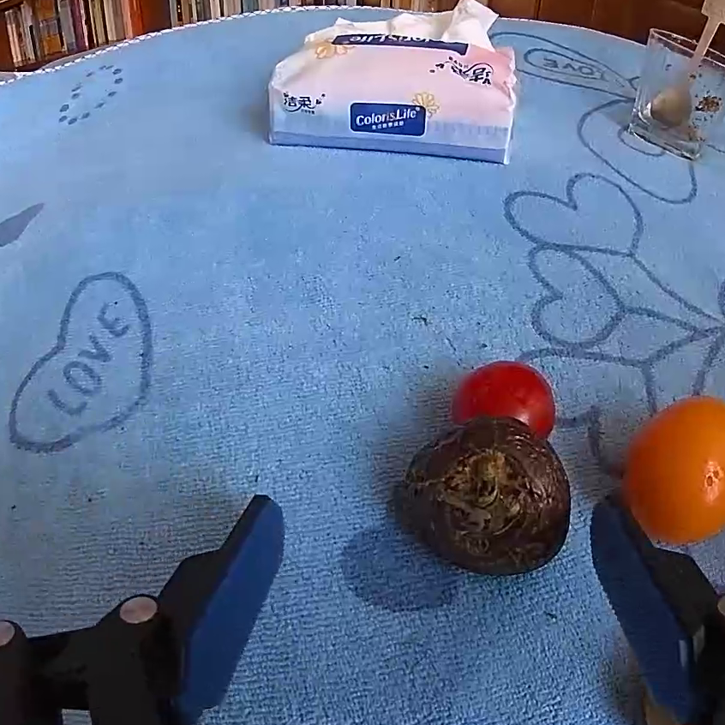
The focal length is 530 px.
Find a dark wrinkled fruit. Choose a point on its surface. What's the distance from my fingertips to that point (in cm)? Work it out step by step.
Where the fingertips would meet: at (432, 506), depth ≈ 13.1 cm
Dark wrinkled fruit: at (483, 497), depth ≈ 11.4 cm
Forward = object depth - fingertip depth = 11.4 - 13.1 = -1.7 cm
Right of the fingertips ≈ 1.1 cm
Down from the fingertips ≈ -0.6 cm
Distance = sqrt(forward^2 + right^2 + down^2) = sqrt((-1.7)^2 + 1.1^2 + (-0.6)^2) = 2.1 cm
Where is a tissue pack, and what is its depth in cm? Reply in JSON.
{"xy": [374, 87], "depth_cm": 23.1}
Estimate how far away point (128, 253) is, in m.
0.192
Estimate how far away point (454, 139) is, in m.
0.244
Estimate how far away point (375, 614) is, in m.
0.119
